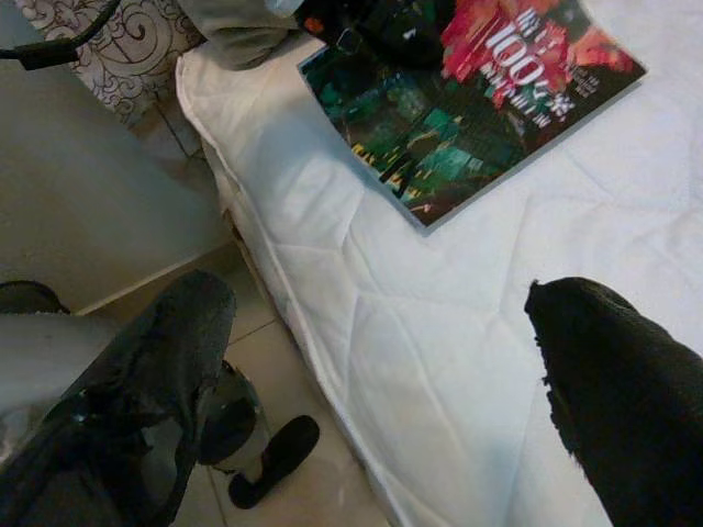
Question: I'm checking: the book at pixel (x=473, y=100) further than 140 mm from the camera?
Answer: yes

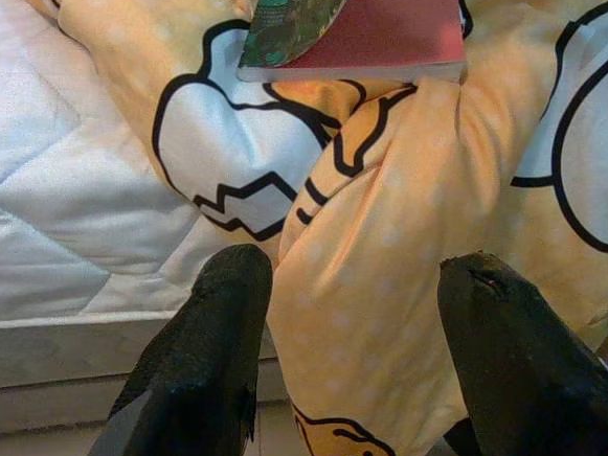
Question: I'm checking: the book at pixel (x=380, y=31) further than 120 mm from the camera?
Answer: yes

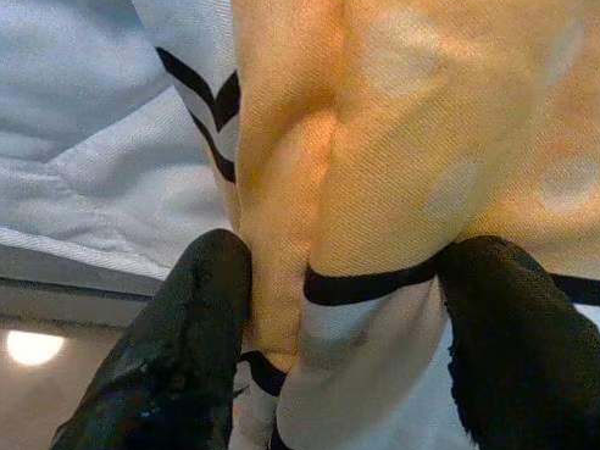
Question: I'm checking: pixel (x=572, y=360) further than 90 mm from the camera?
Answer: no

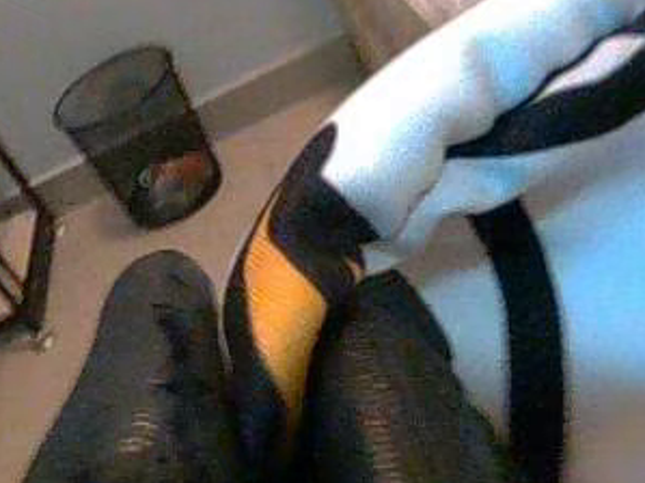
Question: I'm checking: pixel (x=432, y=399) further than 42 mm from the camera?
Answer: yes

